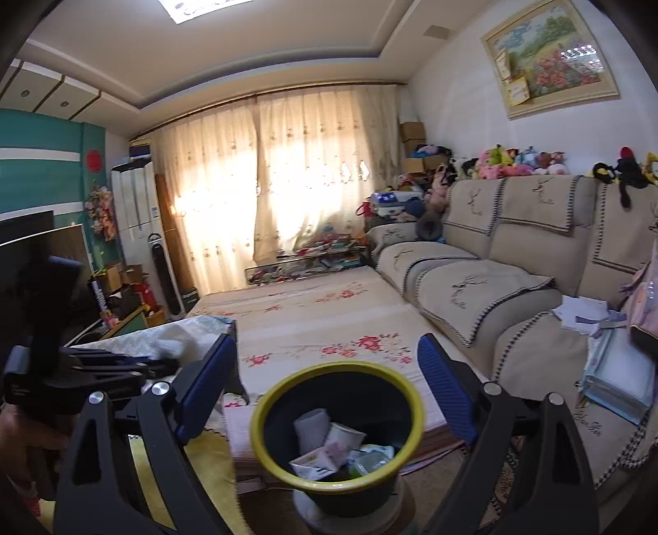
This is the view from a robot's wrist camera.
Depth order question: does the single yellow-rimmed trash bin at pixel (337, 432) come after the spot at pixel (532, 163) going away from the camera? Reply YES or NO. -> NO
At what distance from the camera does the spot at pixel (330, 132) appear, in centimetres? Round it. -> approximately 254 centimetres
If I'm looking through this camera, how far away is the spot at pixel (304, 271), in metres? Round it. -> approximately 2.59 metres
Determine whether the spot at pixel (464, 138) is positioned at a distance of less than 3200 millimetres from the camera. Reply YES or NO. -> YES
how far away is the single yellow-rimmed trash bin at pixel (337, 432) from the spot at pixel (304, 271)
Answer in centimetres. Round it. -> approximately 227 centimetres
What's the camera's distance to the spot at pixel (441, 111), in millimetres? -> approximately 1991 millimetres
